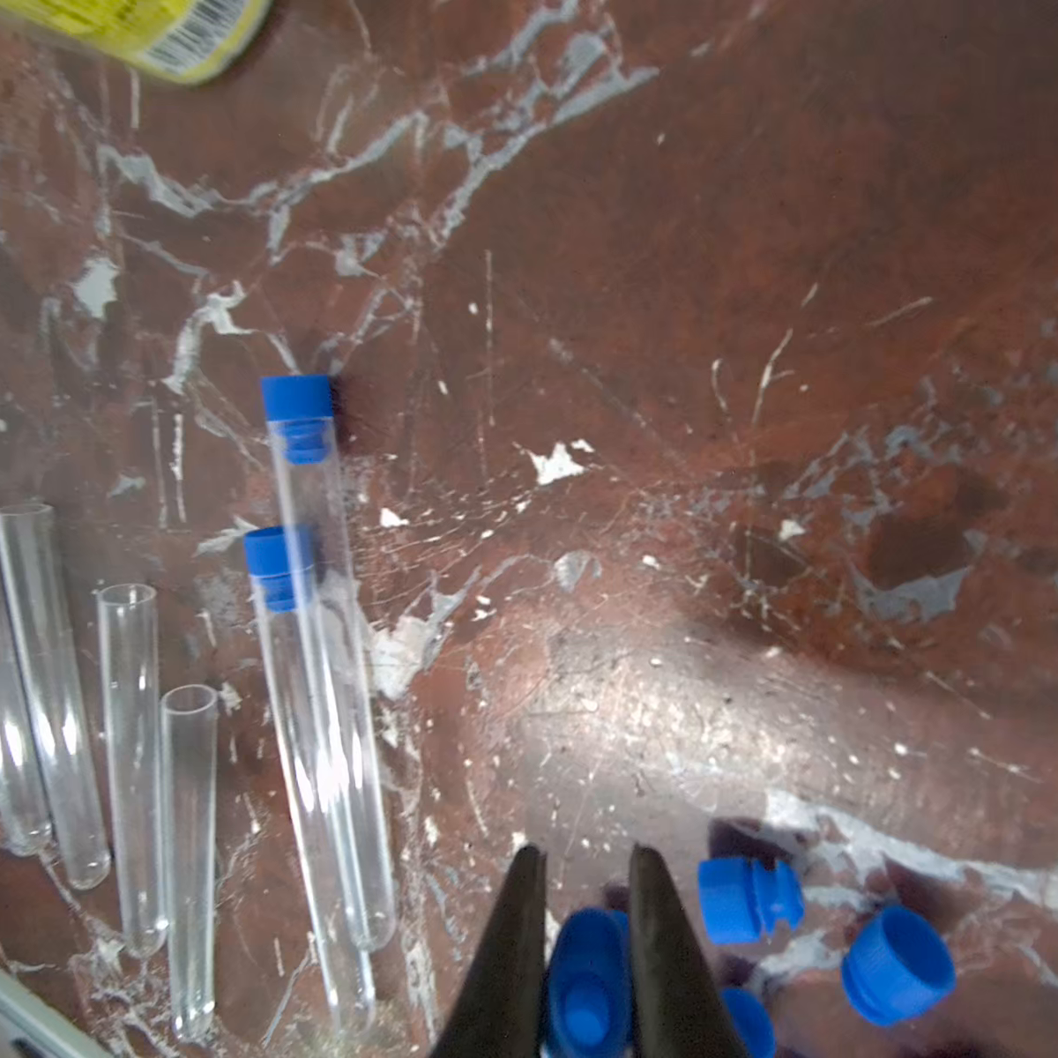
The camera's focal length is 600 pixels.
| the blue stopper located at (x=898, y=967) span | 2.3 cm. |
